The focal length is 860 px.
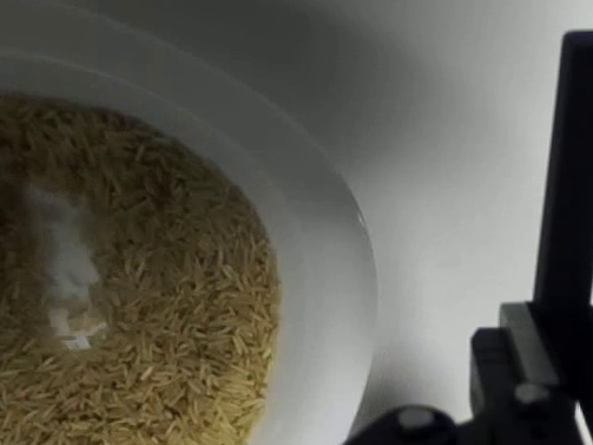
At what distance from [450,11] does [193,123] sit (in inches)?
3.63

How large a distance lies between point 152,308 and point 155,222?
0.105 feet

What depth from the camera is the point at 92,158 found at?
0.30m

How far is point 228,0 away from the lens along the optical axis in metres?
0.29

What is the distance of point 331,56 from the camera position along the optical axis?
0.956 ft

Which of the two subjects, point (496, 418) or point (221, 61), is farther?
point (221, 61)

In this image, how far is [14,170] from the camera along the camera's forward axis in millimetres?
308

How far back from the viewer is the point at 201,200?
0.980ft

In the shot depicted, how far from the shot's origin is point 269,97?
297mm

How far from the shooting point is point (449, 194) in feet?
0.98

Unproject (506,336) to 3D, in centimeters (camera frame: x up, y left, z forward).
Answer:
(-2.1, -3.8, 15.3)

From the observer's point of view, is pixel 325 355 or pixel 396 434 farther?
pixel 325 355

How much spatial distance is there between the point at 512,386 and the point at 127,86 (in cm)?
19.1

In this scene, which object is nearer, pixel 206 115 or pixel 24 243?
pixel 206 115

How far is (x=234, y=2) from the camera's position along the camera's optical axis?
0.29 m

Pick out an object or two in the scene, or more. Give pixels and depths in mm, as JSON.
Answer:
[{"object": "spoon", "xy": [581, 170], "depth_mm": 153}, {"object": "white dish", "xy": [317, 319], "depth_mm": 302}, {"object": "rice", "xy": [158, 377], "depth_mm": 317}]

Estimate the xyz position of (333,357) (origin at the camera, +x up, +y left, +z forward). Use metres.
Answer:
(-0.049, -0.014, 0.311)

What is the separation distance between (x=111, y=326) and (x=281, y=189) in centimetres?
8.2
